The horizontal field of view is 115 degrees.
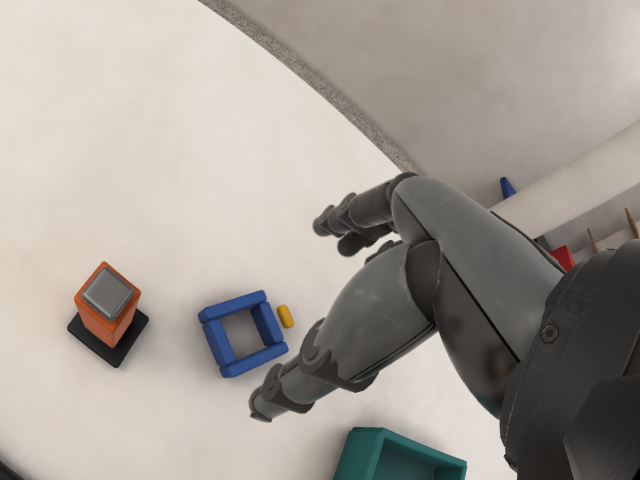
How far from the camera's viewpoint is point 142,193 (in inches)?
10.30

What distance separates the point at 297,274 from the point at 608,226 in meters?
3.103

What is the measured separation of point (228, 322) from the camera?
0.871 feet

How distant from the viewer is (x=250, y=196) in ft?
1.109

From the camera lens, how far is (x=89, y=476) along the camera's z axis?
0.140 m

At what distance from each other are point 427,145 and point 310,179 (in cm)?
213.3

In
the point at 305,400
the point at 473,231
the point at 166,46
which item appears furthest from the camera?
the point at 166,46

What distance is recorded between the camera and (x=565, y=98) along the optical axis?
1.578 m

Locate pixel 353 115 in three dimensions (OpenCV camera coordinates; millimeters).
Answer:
(241, -895, 2164)

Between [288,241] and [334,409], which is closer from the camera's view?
[334,409]

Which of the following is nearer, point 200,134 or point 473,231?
point 473,231

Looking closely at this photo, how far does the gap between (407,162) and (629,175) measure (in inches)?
63.57

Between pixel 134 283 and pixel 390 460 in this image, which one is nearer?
pixel 134 283

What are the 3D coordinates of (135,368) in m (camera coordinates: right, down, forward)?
(-0.140, 0.098, 0.201)

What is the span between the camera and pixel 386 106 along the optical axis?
2.162 metres

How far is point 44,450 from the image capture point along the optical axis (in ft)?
0.419

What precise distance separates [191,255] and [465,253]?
249mm

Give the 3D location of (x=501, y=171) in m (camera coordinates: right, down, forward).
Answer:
(1.413, -0.533, 2.166)

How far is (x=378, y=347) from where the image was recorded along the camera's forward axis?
90 mm

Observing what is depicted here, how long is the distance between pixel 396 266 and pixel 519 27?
2.256 m

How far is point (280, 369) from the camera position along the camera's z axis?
12.5 cm

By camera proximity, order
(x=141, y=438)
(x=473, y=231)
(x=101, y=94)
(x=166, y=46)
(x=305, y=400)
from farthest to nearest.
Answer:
(x=166, y=46) → (x=101, y=94) → (x=141, y=438) → (x=305, y=400) → (x=473, y=231)

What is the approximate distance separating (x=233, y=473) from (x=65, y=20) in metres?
0.561
